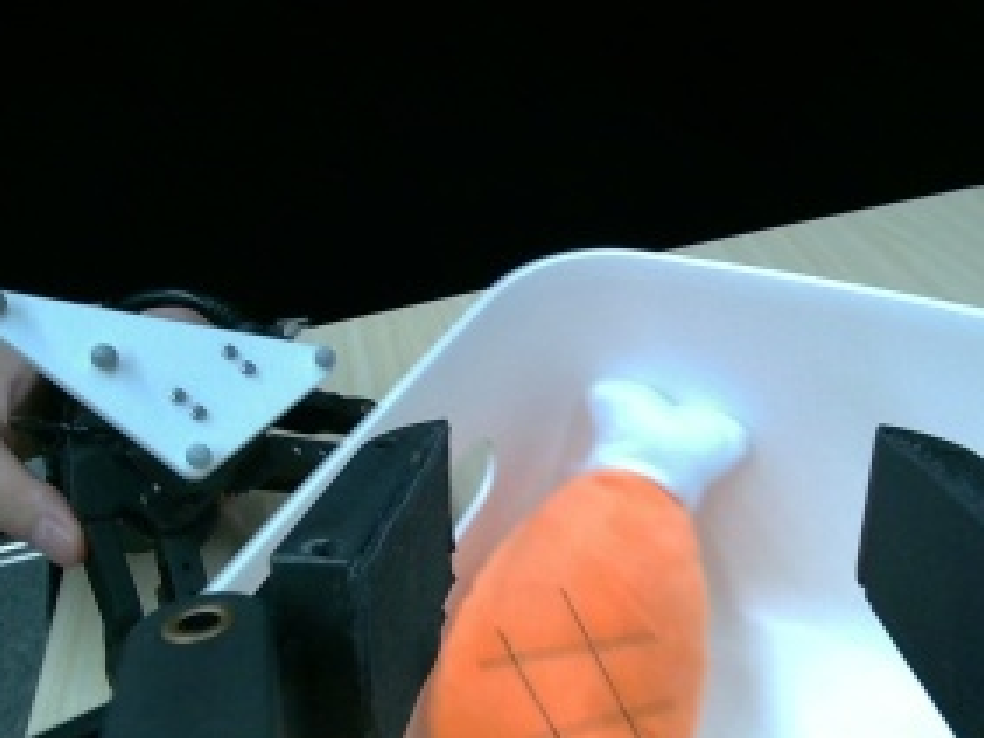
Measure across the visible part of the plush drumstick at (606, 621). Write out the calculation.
Physical size ~ 7.2 cm
Edge pixels: (467, 597), (705, 638)
Size in the image = sqrt((705 - 467)**2 + (638 - 597)**2) = 242 px
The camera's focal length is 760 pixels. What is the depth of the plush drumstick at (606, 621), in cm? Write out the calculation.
Distance = focal length * physical size / size in the image = 760 * 7.2 / 242 = 22.6 cm
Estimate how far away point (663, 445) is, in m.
0.24
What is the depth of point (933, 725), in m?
0.26
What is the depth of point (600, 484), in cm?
23.6
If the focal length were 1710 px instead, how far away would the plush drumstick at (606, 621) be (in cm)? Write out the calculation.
Distance = focal length * physical size / size in the image = 1710 * 7.2 / 242 = 50.9 cm
